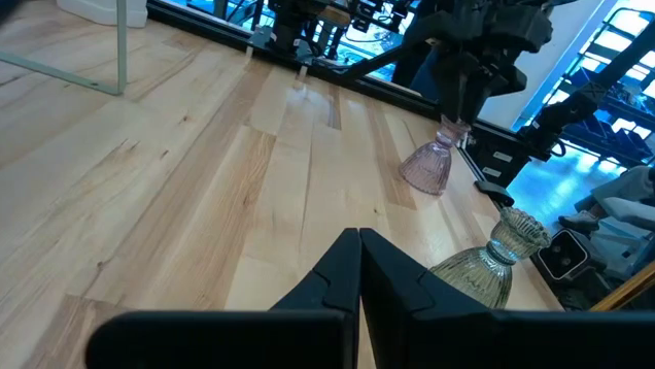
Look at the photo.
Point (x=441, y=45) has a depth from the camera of 40.4 cm.
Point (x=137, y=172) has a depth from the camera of 28.7 cm.
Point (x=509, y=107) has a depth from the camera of 377.4 cm.
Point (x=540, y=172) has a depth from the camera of 341.0 cm.
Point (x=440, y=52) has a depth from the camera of 40.7 cm.
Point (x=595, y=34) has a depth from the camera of 343.7 cm.
